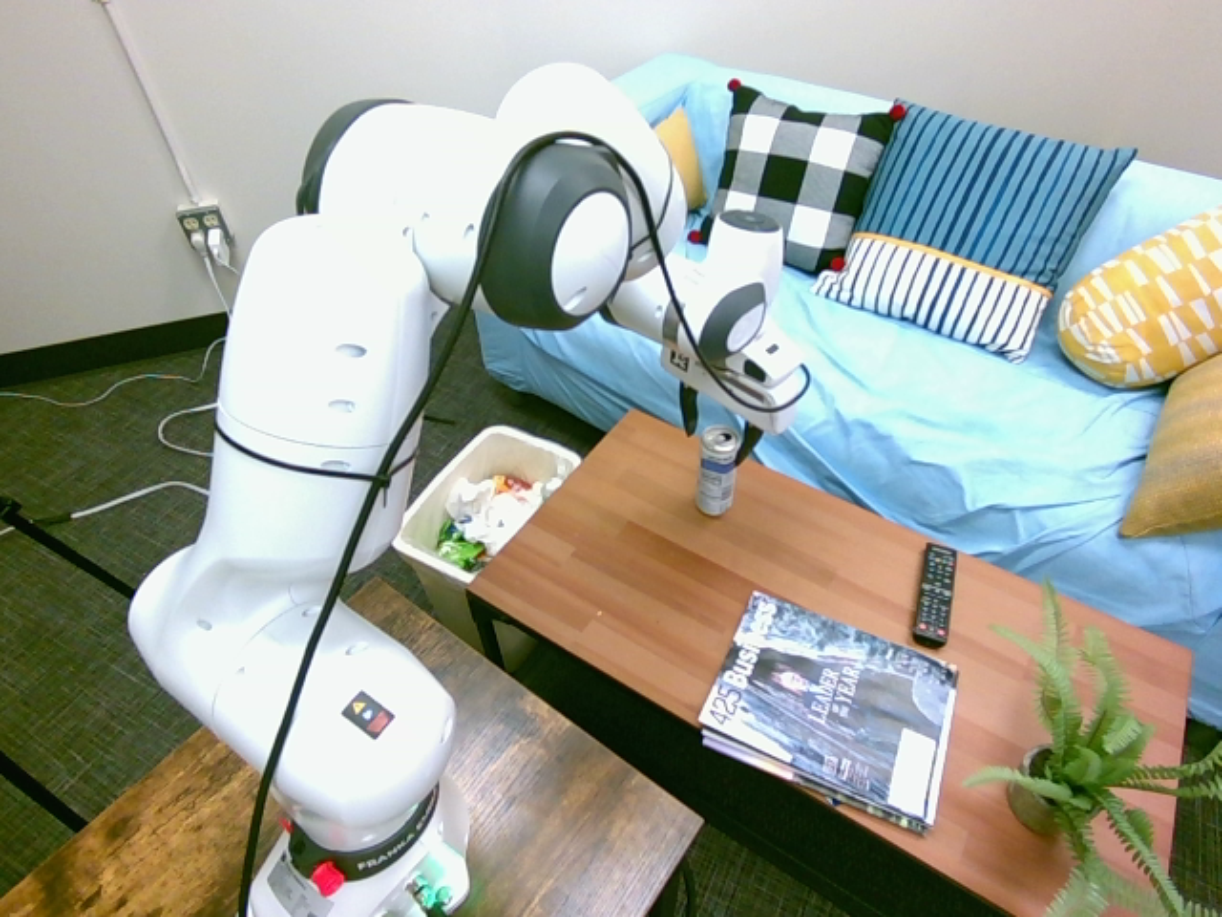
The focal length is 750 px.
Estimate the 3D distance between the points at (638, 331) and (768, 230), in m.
0.174
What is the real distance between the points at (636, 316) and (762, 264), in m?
0.146
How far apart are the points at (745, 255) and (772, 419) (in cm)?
21.9
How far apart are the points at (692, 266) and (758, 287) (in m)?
0.075
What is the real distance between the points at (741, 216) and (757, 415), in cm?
24.7
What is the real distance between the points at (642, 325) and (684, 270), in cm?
7.4
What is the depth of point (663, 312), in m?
0.788
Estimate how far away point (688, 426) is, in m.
1.061
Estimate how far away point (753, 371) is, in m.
0.880
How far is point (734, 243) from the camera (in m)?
0.787
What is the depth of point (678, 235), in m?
0.589
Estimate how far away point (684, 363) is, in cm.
98.8
